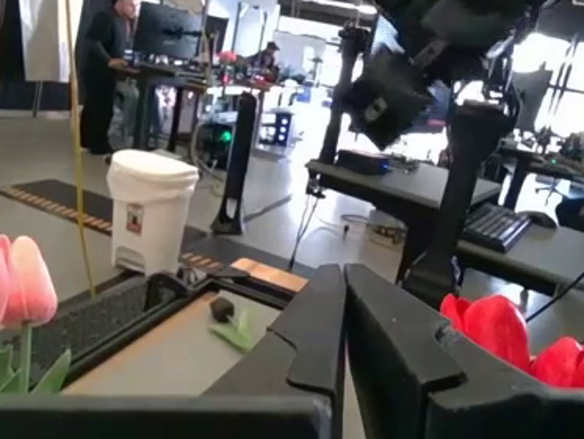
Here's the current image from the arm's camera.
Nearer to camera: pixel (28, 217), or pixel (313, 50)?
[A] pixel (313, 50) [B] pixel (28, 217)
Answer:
[B] pixel (28, 217)
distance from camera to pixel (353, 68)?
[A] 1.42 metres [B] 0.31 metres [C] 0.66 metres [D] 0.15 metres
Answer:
[A] 1.42 metres
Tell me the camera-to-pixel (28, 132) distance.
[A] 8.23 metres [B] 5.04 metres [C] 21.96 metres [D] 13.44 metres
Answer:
[B] 5.04 metres
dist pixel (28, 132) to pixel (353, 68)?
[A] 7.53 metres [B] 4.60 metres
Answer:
[B] 4.60 metres
